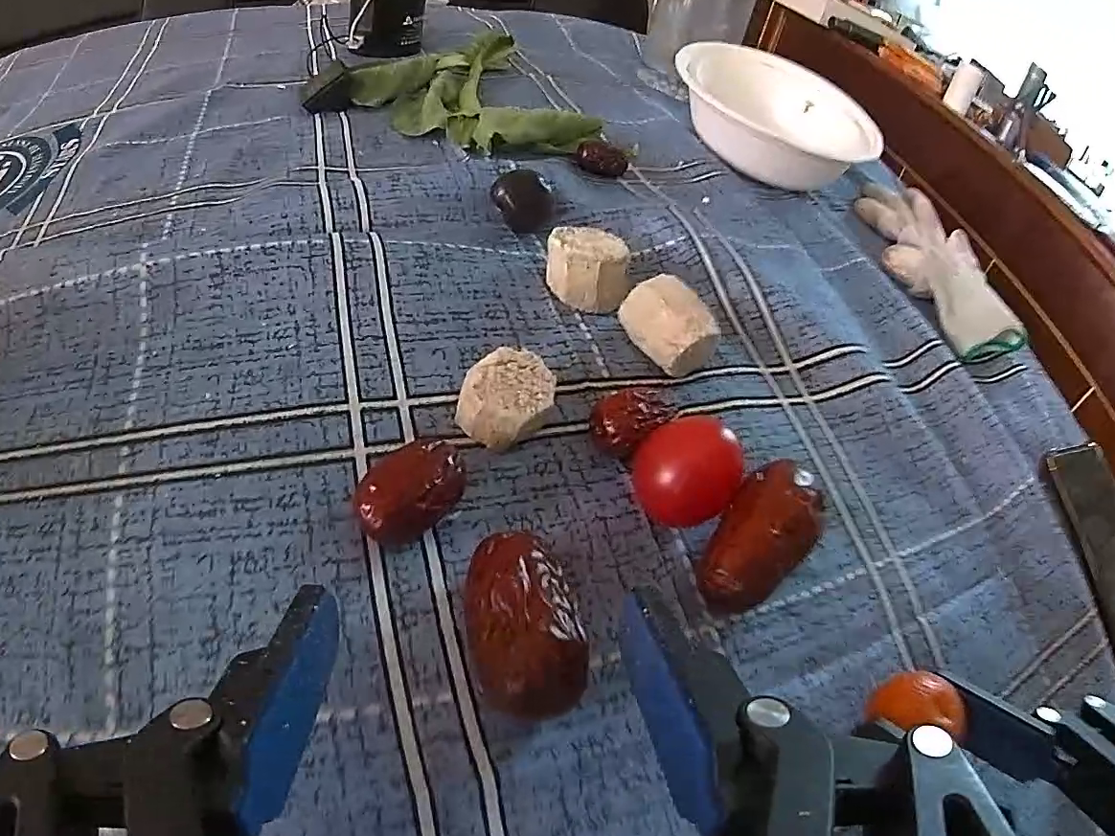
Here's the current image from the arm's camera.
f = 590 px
Toward the red date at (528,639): must the small orange at (911,700) shift left or right in the frame?
Answer: Left
Is the gripper opening of 4 centimeters too narrow to fit around the red date?
Answer: Nope
Given that the small orange at (911,700) won't move, must the red tomato at (687,466) go left or right to reach it?
Answer: Right
